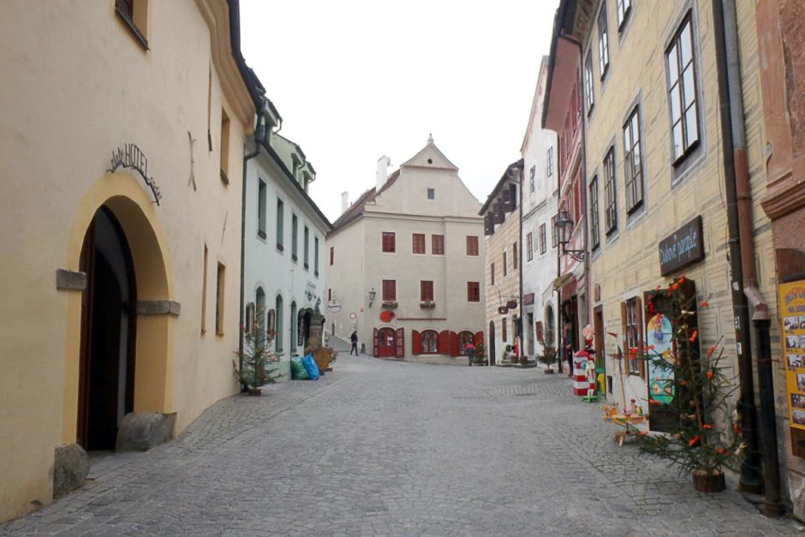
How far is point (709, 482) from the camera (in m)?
6.258
